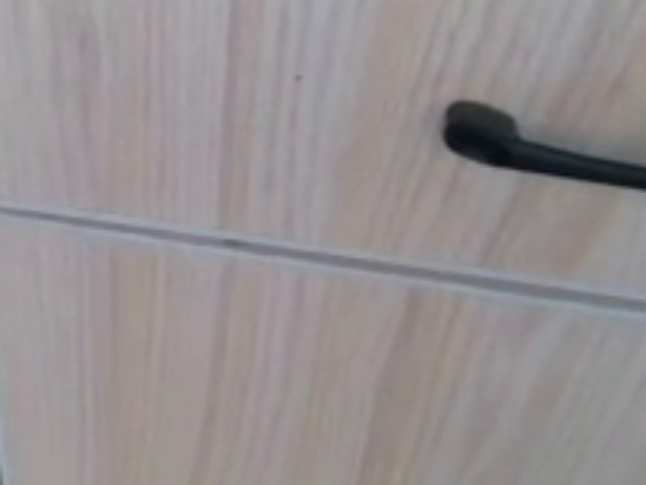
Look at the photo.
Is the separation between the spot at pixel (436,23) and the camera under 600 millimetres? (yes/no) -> yes
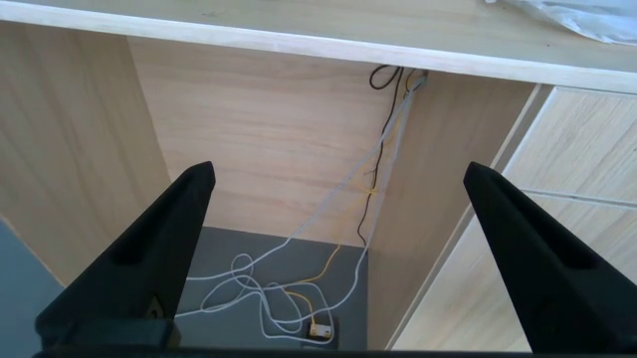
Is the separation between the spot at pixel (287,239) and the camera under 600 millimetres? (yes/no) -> no
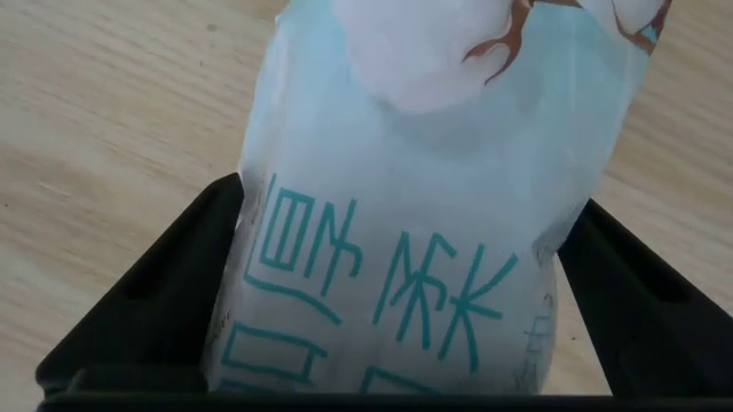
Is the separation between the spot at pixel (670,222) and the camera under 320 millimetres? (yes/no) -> yes
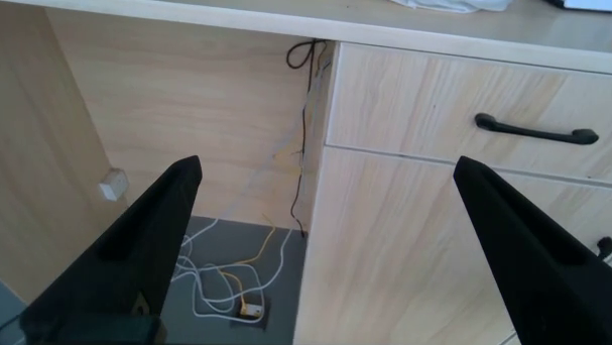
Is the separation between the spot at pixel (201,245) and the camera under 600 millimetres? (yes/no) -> no
